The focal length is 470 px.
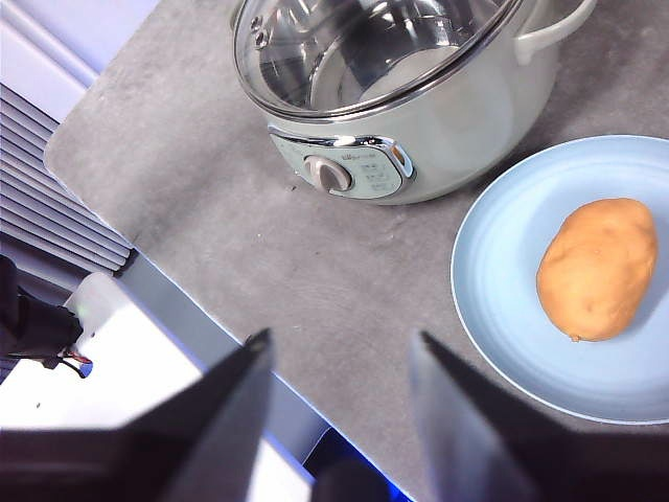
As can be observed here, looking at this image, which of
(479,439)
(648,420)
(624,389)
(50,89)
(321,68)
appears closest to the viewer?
(479,439)

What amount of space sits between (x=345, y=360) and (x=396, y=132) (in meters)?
0.188

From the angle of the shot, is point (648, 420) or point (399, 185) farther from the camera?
point (399, 185)

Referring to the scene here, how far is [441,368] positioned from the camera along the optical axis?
10.4 centimetres

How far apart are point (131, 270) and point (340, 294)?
1.445 m

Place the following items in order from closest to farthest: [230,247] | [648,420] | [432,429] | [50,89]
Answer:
1. [432,429]
2. [648,420]
3. [230,247]
4. [50,89]

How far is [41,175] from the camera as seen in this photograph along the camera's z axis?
4.538ft

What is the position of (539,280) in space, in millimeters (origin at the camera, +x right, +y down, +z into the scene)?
(128, 20, 307)

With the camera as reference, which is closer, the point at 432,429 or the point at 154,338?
the point at 432,429

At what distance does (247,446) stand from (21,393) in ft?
1.806

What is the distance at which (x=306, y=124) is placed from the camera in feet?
1.088

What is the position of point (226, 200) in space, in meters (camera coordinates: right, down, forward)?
(-0.130, -0.055, 0.525)

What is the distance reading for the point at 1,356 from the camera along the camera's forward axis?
18.22 inches

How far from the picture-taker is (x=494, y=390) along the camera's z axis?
0.096m

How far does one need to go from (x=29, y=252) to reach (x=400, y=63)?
1416 mm

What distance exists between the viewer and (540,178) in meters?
0.367

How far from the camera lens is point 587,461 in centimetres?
5.6

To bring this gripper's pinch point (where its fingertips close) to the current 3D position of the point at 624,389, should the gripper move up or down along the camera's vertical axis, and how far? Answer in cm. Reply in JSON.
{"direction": "down", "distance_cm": 6.2}

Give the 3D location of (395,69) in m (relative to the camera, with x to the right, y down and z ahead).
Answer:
(0.053, -0.180, 0.472)

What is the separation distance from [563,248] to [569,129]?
14.3cm

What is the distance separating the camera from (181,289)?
0.499m

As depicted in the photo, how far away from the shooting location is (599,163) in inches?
13.91

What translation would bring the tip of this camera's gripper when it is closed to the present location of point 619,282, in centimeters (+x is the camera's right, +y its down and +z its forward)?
(16.1, -0.6, 14.2)

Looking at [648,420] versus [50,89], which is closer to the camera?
[648,420]

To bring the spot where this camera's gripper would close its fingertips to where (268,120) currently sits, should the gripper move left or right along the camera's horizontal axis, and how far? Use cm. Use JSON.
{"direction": "left", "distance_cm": 5.8}

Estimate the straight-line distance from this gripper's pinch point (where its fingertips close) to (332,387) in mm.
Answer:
264
